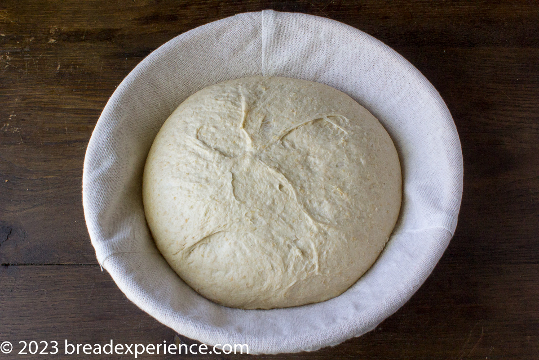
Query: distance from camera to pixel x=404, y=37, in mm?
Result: 361 millimeters, roughly.
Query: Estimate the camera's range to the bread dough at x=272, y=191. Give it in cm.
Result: 26.6 centimeters from the camera.
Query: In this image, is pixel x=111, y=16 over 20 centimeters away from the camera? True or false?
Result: true
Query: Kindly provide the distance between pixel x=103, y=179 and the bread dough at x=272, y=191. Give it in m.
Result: Roughly 0.101 meters.
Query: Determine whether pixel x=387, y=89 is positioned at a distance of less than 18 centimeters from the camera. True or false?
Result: false
